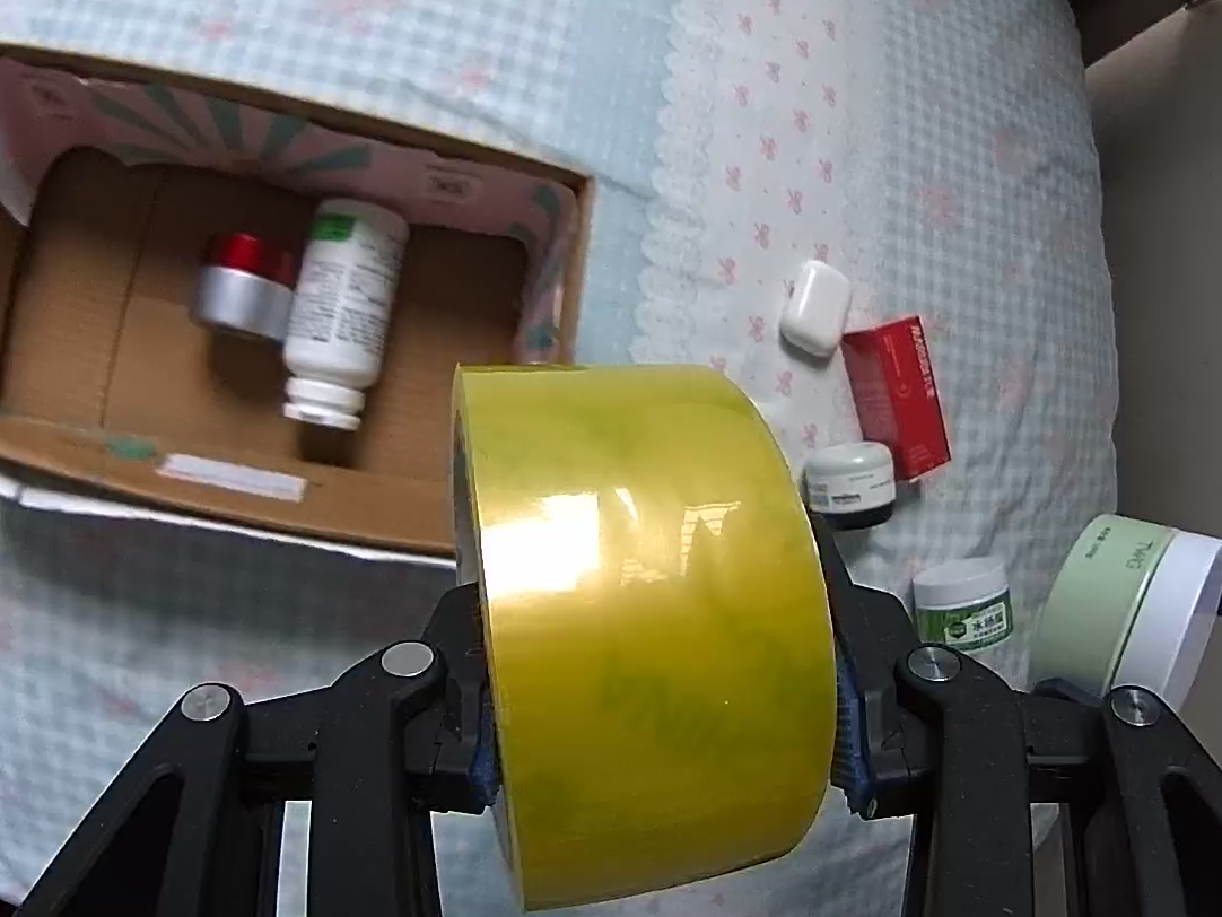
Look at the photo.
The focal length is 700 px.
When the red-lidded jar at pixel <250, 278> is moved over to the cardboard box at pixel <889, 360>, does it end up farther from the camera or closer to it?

farther

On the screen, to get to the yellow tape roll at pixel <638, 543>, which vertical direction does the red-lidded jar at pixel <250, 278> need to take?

down

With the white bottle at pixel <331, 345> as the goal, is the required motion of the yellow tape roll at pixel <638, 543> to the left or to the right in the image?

left

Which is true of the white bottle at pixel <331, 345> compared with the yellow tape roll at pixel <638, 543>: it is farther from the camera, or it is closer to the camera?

farther

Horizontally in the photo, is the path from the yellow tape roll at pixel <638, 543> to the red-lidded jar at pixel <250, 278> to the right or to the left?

left

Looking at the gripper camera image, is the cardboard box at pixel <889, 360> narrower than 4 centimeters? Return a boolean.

False

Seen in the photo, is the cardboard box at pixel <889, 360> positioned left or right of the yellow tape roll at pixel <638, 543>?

right

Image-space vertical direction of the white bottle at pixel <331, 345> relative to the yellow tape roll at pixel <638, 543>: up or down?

up

